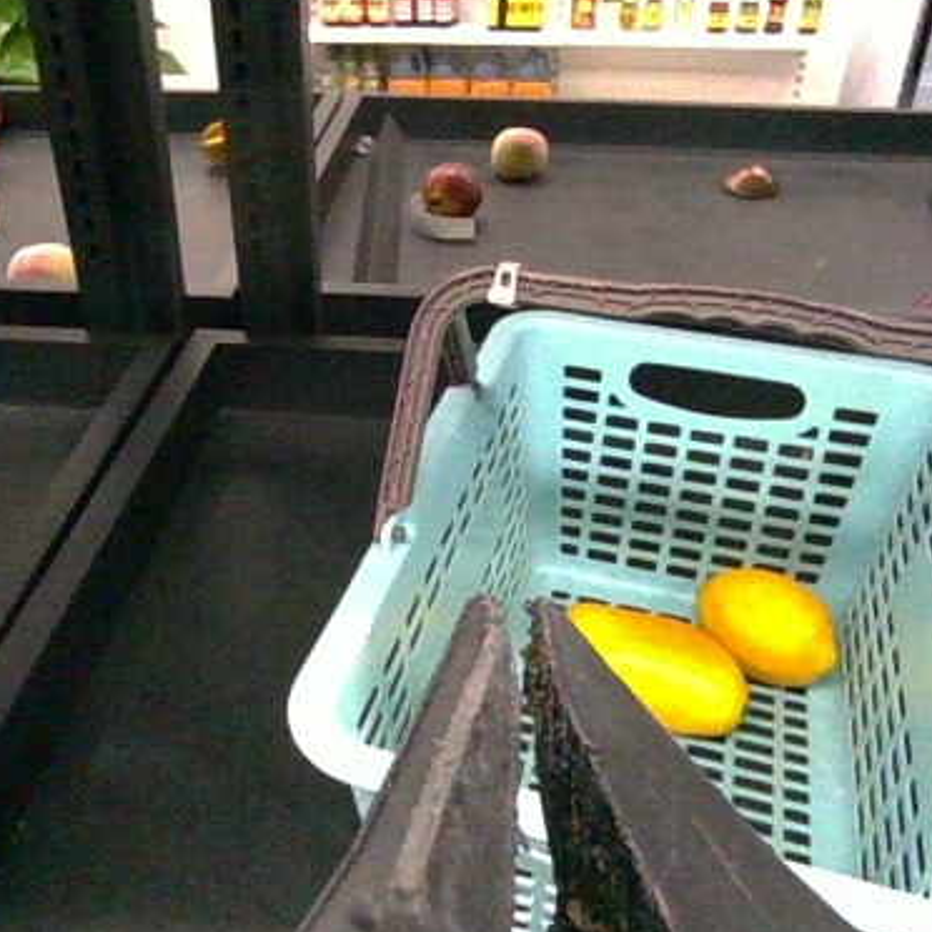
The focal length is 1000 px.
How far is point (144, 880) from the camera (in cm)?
50.5
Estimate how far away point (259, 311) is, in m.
0.900
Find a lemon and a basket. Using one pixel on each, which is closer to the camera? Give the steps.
Lemon: at (765, 617), depth ≈ 58.6 cm
Basket: at (620, 459), depth ≈ 65.3 cm
Compare the depths: 58.6 < 65.3
Closer to the camera: lemon
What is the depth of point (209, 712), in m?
0.600
